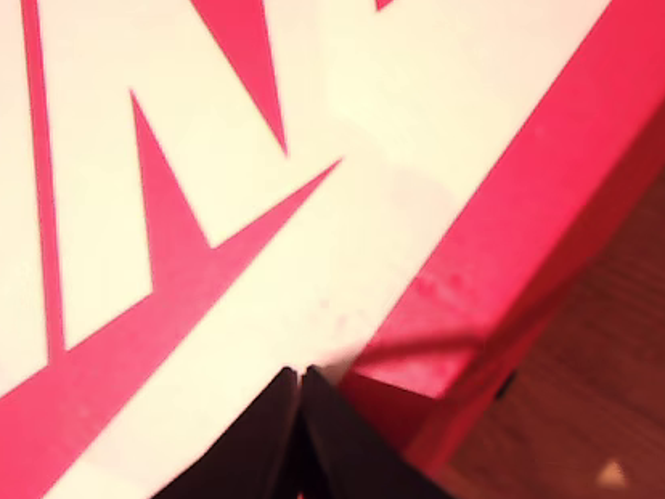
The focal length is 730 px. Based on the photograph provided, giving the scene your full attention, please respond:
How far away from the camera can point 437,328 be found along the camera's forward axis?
121mm

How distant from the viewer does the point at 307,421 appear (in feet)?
0.358

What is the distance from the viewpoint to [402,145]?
0.429 feet

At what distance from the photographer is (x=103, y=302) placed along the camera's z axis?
0.157m

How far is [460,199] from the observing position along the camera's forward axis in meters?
0.124

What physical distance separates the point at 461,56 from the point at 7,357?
120 mm

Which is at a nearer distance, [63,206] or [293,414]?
[293,414]

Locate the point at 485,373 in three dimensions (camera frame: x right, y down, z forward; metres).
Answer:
(0.026, 0.021, 0.128)

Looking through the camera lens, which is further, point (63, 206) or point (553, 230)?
point (63, 206)

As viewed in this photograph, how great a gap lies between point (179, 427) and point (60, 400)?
0.032 m

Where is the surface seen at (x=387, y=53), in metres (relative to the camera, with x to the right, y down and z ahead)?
(0.010, -0.036, 0.135)

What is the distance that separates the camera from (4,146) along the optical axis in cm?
17.6

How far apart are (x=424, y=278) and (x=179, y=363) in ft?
0.178

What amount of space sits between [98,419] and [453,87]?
0.323 ft

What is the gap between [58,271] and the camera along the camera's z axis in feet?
0.536

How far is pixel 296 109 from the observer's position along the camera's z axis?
14.3cm

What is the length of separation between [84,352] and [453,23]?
0.102 meters

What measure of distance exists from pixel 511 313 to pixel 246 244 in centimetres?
5.2

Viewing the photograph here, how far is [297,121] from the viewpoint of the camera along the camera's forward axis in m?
0.142

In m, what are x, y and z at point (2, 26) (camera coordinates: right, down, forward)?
(-0.085, -0.058, 0.183)
